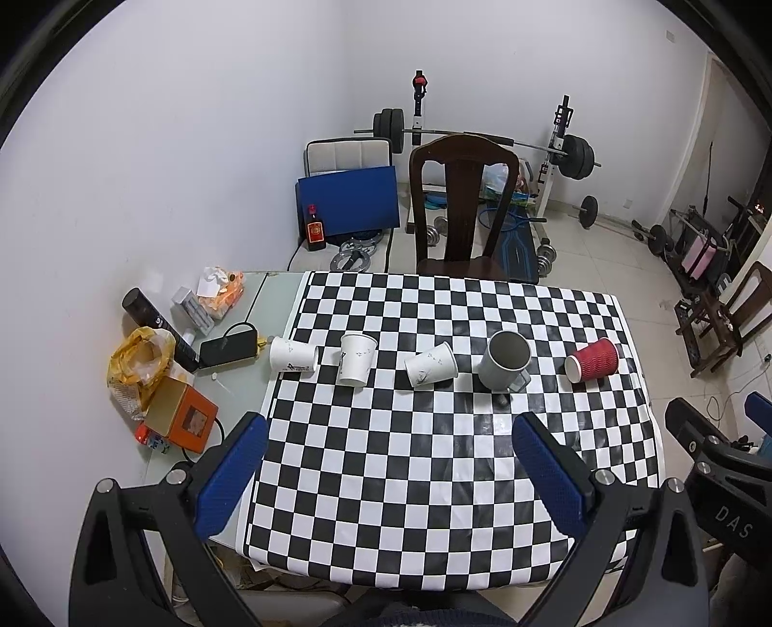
If the phone slid into the white paper cup at <357, 347>, which way would the white paper cup at <357, 347> get knocked from the camera's view, right or left? -> right
For an arm entering from the left edge of the camera's view, which of the red ribbed cup at <599, 360> or the white paper cup at <357, 347> is first in line? -> the white paper cup
Which of the image's two halves, right or left, should you print if you want the orange box at <181, 414> in the print? -> left
